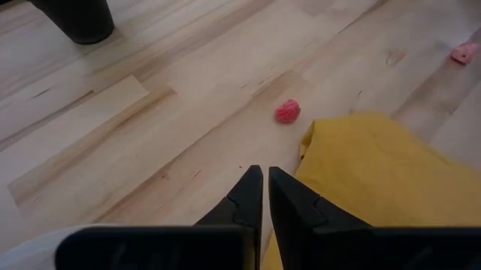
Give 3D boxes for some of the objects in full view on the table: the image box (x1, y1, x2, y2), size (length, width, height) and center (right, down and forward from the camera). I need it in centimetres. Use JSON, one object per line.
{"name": "pink toy piece", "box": [275, 99, 301, 123], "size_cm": [2.6, 2.1, 1.9], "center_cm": [5.6, -2.5, 28.8]}

